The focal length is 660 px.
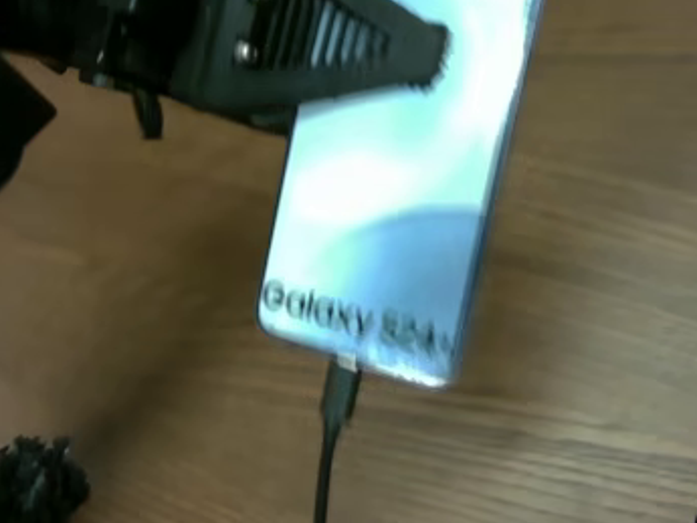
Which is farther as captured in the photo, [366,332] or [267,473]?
[267,473]

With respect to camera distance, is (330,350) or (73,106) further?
(73,106)

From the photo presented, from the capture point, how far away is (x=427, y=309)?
0.681ft

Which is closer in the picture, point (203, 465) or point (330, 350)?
point (330, 350)

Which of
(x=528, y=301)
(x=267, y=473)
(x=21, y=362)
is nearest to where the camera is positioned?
(x=528, y=301)

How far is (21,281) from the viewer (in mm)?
598

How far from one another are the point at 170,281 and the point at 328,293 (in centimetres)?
34.5

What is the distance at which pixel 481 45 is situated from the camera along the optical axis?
20.2 cm

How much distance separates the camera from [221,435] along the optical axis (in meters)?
0.483

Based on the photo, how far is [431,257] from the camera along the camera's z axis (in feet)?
0.680

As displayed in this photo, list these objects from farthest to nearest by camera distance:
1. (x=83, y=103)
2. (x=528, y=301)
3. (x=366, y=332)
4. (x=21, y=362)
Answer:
(x=83, y=103) > (x=21, y=362) > (x=528, y=301) > (x=366, y=332)

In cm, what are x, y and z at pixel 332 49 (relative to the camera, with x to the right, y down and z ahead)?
(-0.5, -6.8, 20.8)

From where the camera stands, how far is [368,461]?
43.8 cm

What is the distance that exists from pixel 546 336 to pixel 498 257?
0.064 metres

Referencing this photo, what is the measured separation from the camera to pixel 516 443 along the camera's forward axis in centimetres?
40.9

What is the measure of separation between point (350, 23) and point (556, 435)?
0.297 metres

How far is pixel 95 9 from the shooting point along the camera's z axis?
0.218m

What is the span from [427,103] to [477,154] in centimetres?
2.5

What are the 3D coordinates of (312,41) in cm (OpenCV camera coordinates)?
(-1.1, -7.1, 20.9)

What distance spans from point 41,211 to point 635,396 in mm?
523

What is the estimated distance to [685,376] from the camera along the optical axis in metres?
0.384

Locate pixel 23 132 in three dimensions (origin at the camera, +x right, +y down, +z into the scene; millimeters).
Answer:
(-125, -50, 259)

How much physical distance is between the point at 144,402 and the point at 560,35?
1.391ft
